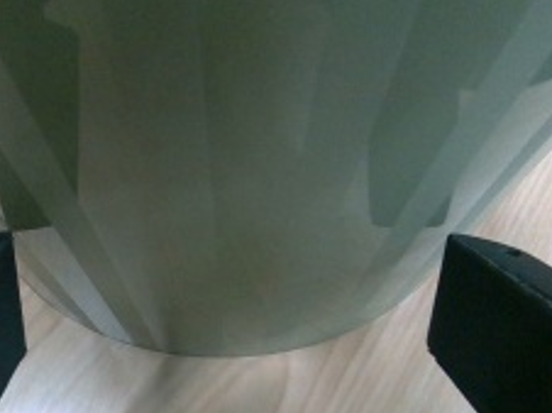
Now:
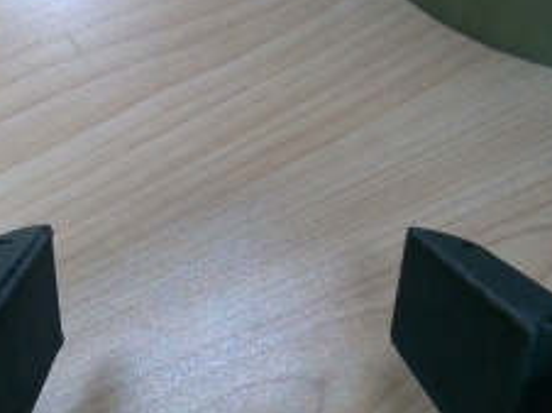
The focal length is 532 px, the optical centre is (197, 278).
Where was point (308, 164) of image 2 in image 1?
[33, 367]
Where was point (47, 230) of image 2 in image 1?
on the gripper
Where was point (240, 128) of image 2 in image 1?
out of view
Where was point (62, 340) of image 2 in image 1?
on the gripper
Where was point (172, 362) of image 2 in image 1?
out of view
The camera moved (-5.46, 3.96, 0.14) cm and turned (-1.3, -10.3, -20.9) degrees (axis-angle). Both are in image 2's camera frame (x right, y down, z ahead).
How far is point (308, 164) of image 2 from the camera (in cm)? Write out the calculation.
Same point in image 1: (33, 367)
Lens distortion: small
Corrected for the turn = (33, 367) rotated by (1.3, 10.3, 20.9) degrees = (114, 307)
Shift in x = 114 - 308 = -194 px
Pixels from centre = 114 - 197 = -83 px
Depth = (focal length · move right - pixels from centre · move ahead) / shift = (532 · (-5.46) - (-83) · 0.14) / (-194) = (-2904.72 - (-11.62)) / (-194) = -2893.1 / (-194) = 14.9 cm
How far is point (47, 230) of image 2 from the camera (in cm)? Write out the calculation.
Same point in image 1: it moves with the camera, so can't triangulate
Estimated depth ≈ 10.2 cm
